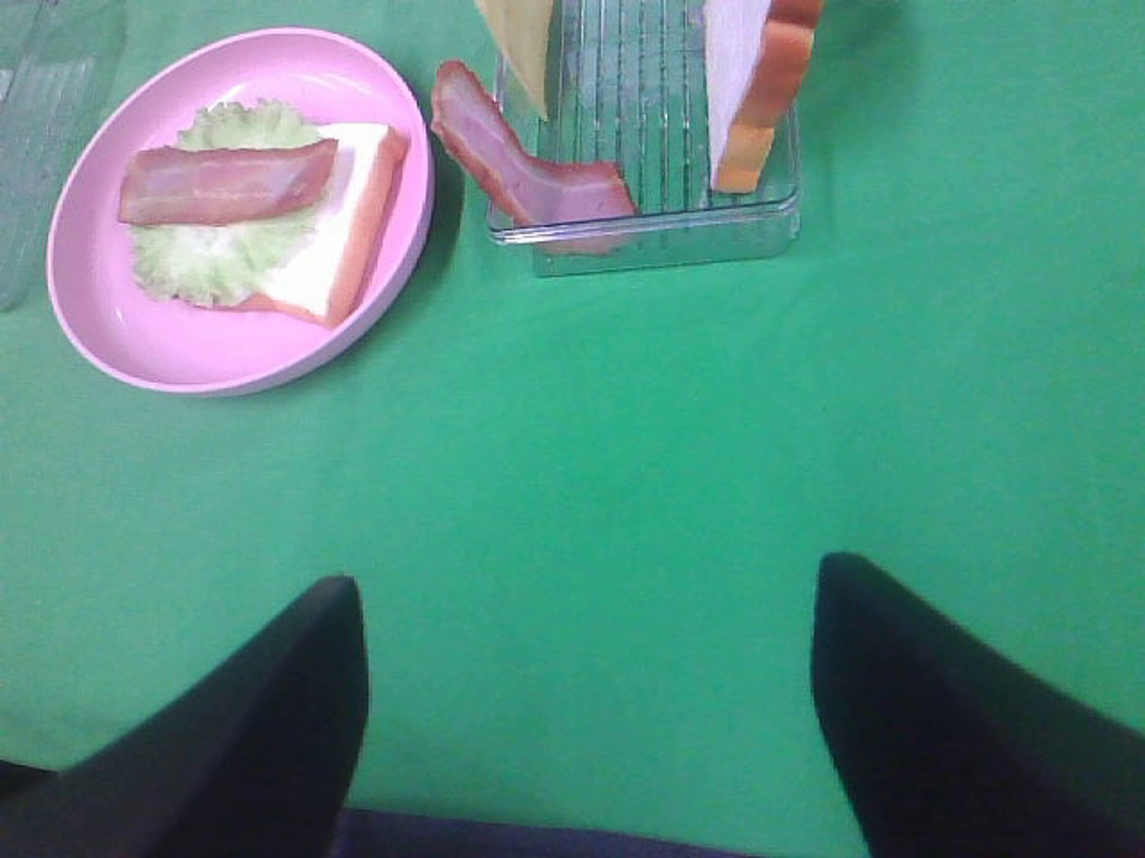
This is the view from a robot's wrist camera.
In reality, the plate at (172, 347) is 0.203 metres wide.
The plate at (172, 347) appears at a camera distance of 0.450 metres.
